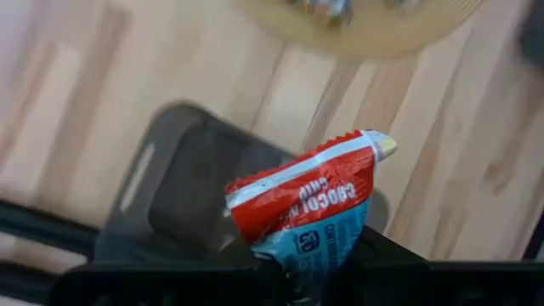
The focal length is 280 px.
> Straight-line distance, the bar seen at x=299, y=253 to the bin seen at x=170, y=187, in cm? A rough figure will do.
About 23 cm.
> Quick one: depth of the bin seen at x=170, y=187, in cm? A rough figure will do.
About 26 cm.
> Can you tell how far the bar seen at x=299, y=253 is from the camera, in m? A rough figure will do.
About 0.06 m.
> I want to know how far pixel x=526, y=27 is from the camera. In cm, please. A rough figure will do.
About 30 cm.
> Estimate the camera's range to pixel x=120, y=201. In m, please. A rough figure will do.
About 0.26 m.
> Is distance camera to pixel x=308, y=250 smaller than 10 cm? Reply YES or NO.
YES.
